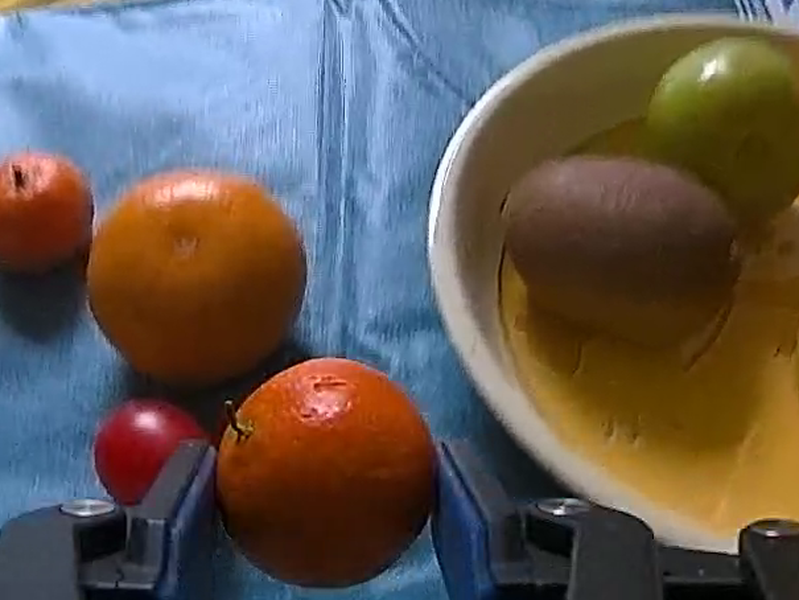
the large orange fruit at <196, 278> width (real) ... 6 cm.
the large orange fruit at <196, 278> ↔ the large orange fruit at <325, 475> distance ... 12 cm.
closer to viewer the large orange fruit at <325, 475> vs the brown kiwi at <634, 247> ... The large orange fruit.
